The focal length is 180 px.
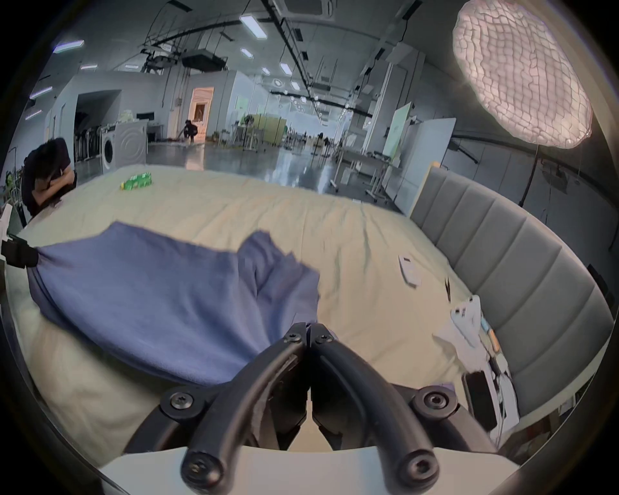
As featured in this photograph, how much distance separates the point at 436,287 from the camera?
1.520ft

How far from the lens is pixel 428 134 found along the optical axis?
2225 millimetres

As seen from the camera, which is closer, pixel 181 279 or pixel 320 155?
pixel 181 279

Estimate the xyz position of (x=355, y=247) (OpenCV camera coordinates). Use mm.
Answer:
(135, 1, 537)

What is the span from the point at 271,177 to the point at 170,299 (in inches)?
117.27

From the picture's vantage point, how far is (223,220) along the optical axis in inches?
19.13

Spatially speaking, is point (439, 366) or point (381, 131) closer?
point (439, 366)

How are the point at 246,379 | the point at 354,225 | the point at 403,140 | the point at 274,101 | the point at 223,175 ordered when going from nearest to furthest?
the point at 246,379 → the point at 354,225 → the point at 223,175 → the point at 403,140 → the point at 274,101

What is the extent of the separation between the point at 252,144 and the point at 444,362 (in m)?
6.126

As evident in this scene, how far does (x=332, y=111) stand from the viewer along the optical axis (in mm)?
5529

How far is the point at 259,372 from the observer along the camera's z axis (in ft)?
0.197

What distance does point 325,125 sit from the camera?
19.142 feet

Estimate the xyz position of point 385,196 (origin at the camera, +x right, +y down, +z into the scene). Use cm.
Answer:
(163.1, -110.1, 362.4)

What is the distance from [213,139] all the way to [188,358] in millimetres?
7450

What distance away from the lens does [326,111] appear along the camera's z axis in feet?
18.233

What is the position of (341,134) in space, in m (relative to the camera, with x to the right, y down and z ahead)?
(1.183, -4.226, 5.922)

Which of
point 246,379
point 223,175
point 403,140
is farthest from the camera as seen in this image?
point 403,140

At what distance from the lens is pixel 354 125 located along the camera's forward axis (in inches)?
222.66

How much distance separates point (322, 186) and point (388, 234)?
2598 millimetres

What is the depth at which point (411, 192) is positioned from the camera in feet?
8.582

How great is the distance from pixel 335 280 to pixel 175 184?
30.76 inches

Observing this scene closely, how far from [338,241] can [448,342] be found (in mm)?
407

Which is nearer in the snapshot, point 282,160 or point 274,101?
point 282,160
